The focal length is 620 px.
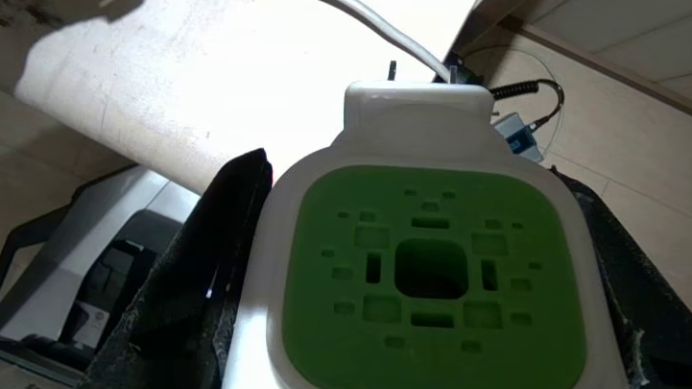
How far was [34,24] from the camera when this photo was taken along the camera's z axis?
408 millimetres

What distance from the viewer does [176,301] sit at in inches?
3.29

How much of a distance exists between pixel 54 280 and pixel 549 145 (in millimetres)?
869

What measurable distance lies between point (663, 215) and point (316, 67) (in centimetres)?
97.9

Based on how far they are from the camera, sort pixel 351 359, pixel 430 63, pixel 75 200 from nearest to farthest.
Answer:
pixel 351 359
pixel 430 63
pixel 75 200

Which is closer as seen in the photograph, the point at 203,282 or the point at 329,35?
the point at 203,282

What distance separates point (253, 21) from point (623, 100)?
94.7 centimetres

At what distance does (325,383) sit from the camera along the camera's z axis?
71 mm

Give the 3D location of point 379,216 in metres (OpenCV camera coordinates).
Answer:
(0.005, 0.003, 0.085)

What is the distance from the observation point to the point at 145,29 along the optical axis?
407 millimetres

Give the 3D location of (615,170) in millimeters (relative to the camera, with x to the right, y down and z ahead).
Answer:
(503, -44, 1163)

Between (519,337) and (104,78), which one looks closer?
(519,337)

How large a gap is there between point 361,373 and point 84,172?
116.2 cm

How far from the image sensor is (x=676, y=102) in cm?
111.6

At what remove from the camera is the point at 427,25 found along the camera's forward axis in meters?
0.403

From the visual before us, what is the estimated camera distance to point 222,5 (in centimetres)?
40.6

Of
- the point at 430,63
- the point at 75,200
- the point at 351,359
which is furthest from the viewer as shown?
the point at 75,200

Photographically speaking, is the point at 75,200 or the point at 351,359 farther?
the point at 75,200

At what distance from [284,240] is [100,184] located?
0.891 m

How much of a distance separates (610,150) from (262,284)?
1198mm

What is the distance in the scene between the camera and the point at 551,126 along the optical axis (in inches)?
45.98

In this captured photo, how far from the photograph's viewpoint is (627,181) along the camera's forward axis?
3.813ft

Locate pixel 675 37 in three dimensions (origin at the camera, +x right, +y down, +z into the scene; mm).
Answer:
(453, -215, 861)
